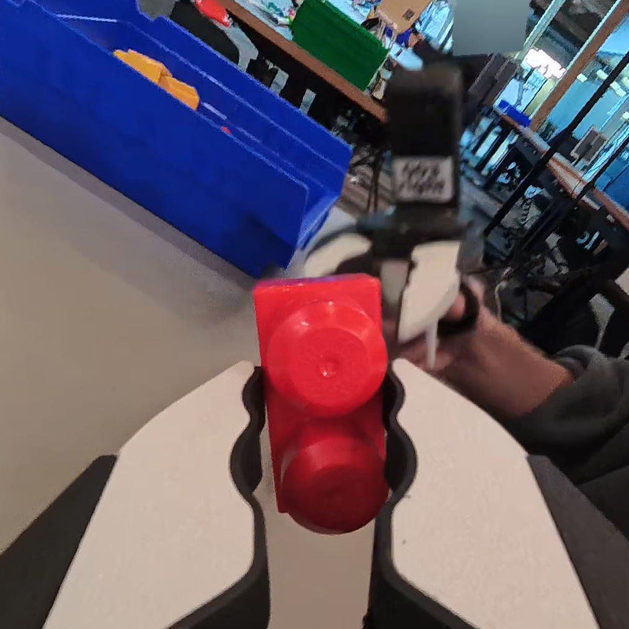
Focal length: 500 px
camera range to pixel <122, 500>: 8 centimetres
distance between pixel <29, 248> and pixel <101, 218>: 8 centimetres
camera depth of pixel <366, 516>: 11 centimetres
